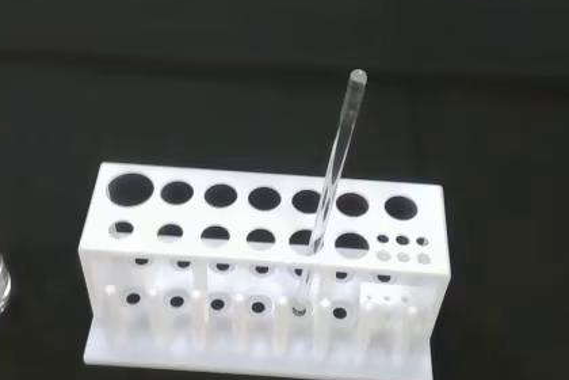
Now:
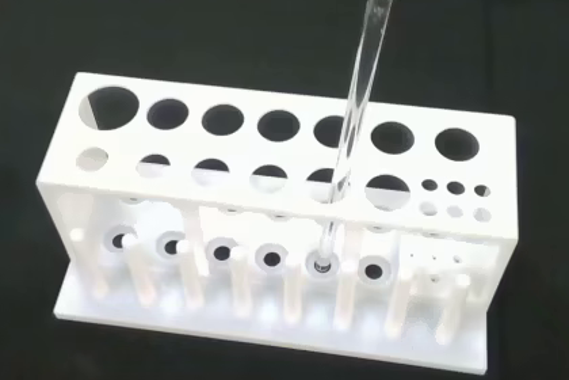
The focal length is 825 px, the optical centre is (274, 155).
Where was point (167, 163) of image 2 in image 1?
[180, 230]
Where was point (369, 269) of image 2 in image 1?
[336, 311]
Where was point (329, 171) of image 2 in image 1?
[307, 232]
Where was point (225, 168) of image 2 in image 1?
[226, 233]
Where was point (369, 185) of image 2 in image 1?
[337, 241]
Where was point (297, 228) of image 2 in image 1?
[277, 281]
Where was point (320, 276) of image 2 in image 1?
[298, 318]
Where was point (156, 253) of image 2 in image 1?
[166, 306]
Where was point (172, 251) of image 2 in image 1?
[178, 304]
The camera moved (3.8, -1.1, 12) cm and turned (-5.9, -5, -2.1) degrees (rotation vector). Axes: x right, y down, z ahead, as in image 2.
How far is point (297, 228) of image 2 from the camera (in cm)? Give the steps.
Same point in image 1: (277, 281)
Lens distortion: small
With the camera's turn undone = (277, 281) rotated by (5.9, 5, 2.1) degrees = (346, 197)
Shift in x = 346 - 297 = 49 px
Pixels from centre = 346 - 274 = 72 px
Depth = (focal length · move right - pixels from centre · move ahead) / shift = (825 · 3.8 - 72 · 12) / 49 = (3135 - 864) / 49 = 2271 / 49 = 46.3 cm
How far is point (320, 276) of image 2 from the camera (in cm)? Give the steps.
Same point in image 1: (298, 318)
Lens distortion: small
With the camera's turn undone = (298, 318) rotated by (5.9, 5, 2.1) degrees = (365, 234)
Shift in x = 365 - 320 = 45 px
Pixels from centre = 365 - 274 = 91 px
Depth = (focal length · move right - pixels from centre · move ahead) / shift = (825 · 3.8 - 91 · 12) / 45 = (3135 - 1092) / 45 = 2043 / 45 = 45.4 cm
